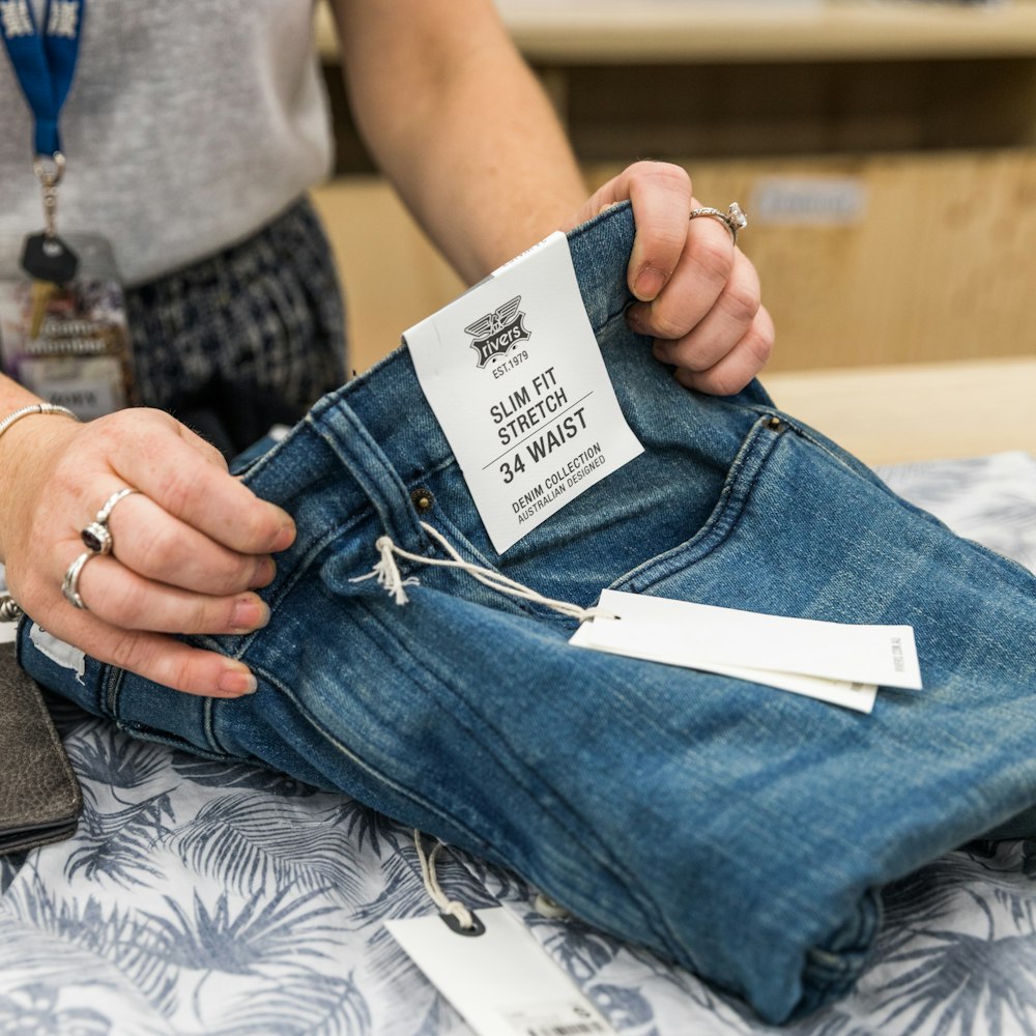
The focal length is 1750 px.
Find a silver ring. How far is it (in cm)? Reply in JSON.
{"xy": [99, 524], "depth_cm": 51.4}
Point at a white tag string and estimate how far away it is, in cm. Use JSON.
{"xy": [473, 570], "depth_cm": 54.5}
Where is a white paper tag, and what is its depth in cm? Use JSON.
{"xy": [759, 645], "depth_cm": 53.8}
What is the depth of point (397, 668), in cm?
53.0
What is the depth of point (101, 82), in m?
0.747
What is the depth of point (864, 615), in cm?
57.3
